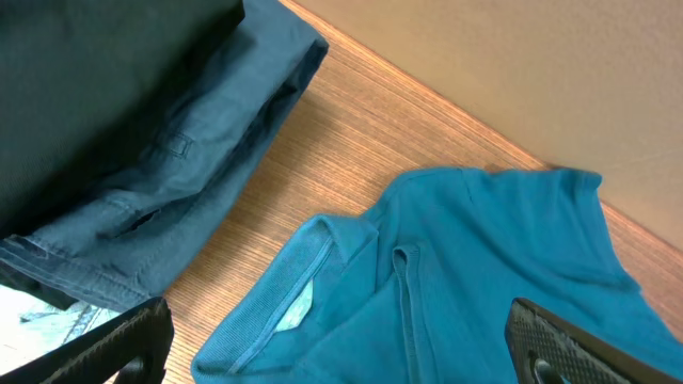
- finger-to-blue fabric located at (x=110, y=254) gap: 6.9 in
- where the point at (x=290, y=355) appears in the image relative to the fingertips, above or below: below
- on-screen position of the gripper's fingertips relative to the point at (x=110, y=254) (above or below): below
